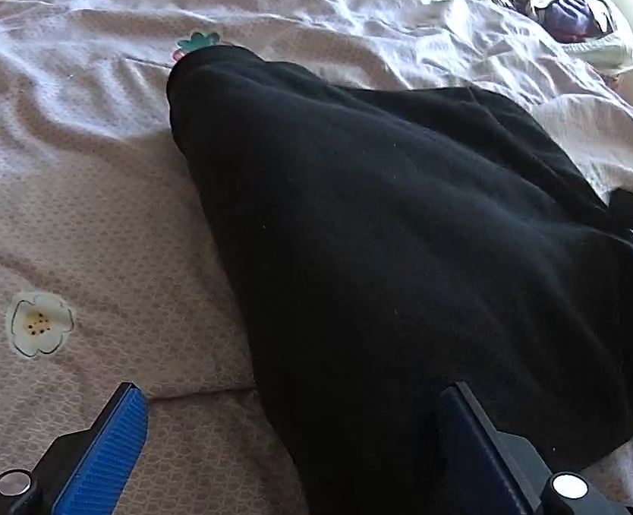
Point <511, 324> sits 14cm from the camera.
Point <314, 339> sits 13cm from the camera.
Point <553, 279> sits 15cm from the camera.
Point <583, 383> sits 14cm from the camera.
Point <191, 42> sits 33cm from the camera.
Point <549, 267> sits 15cm from the camera.
